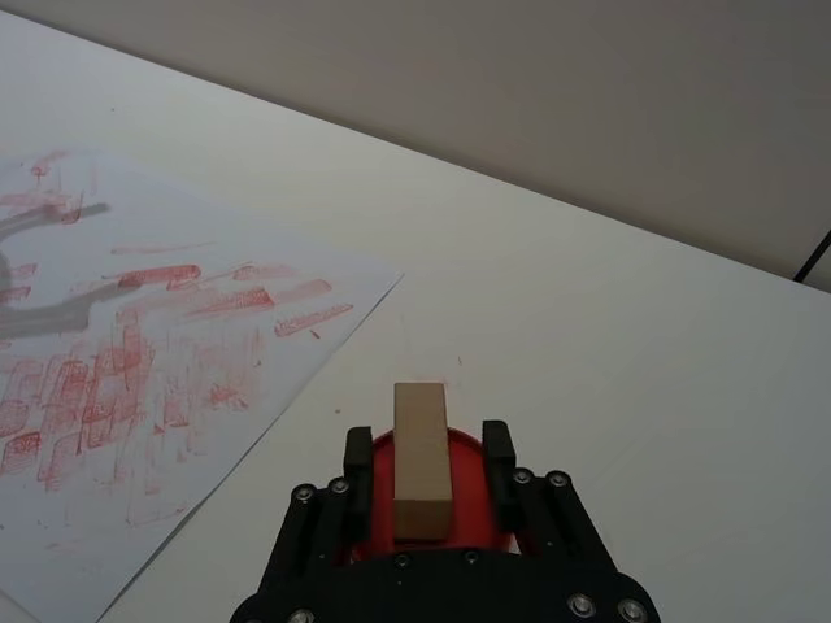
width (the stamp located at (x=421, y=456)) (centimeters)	1.6
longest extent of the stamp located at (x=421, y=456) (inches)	2.0
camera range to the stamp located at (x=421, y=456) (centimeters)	15.5
